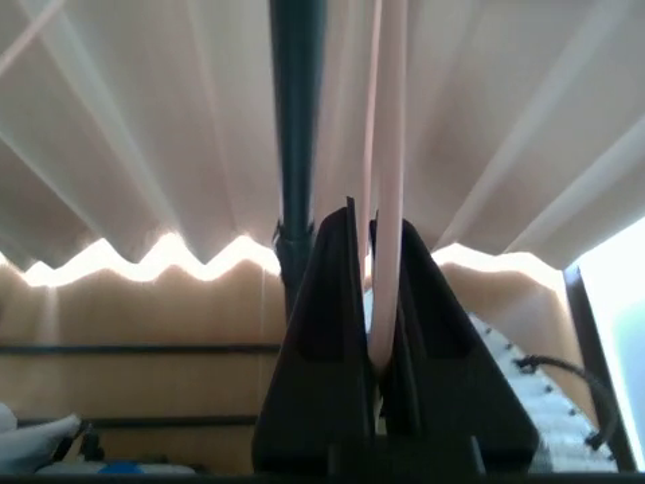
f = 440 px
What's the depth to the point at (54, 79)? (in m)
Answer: 0.561 m
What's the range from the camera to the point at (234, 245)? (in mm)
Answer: 1109 mm
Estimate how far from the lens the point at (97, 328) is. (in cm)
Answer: 102.8 cm
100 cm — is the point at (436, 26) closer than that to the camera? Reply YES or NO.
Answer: YES
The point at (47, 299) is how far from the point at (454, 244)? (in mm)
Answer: 1009 mm
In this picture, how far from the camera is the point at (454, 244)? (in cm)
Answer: 115.9 cm
